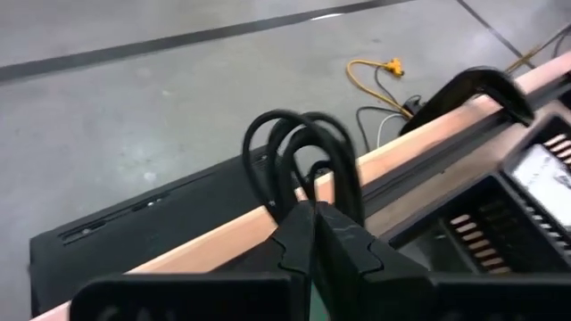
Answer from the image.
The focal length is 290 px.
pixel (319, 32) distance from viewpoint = 1.65 m
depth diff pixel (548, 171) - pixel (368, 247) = 0.16 m
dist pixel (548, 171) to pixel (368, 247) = 0.25 m
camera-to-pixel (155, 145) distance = 1.08 m
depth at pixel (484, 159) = 0.24 m
